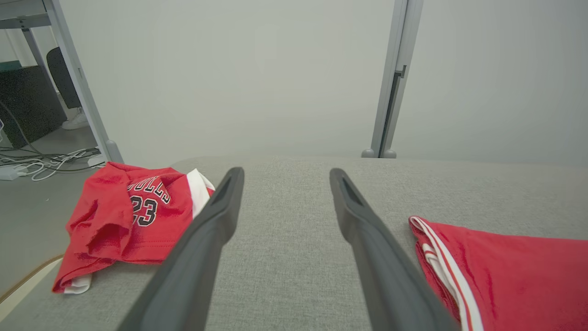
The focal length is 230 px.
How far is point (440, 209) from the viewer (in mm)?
290

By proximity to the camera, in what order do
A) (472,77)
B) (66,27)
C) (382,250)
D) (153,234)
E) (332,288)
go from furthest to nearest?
(66,27) → (472,77) → (153,234) → (332,288) → (382,250)

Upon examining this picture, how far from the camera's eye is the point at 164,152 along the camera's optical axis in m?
0.865

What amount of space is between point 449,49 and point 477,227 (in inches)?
20.69

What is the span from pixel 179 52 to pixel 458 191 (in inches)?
30.51

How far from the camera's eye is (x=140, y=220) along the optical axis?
0.820 ft

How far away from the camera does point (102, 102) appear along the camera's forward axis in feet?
2.604

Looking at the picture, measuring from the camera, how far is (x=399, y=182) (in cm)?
35.3

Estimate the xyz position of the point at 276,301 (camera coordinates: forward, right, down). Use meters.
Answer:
(0.202, -0.014, 0.128)

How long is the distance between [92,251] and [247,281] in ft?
0.522

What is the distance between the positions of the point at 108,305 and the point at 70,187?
4.090 feet

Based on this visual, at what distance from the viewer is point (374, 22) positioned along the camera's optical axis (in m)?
0.572

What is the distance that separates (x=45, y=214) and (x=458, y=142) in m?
1.602

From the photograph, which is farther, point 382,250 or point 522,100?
point 522,100

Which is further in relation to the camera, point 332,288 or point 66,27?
point 66,27

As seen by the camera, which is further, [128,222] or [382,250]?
[128,222]

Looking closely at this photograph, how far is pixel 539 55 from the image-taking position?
54.7cm

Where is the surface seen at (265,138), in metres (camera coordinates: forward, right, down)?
(0.778, -0.092, -0.074)

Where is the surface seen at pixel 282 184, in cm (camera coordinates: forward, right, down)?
(36.2, -1.5, 3.9)

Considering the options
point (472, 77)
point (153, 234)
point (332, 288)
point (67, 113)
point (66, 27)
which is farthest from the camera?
point (67, 113)

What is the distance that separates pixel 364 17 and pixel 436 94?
0.299m

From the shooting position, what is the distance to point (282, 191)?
34.4 cm

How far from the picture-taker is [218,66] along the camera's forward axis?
681 mm
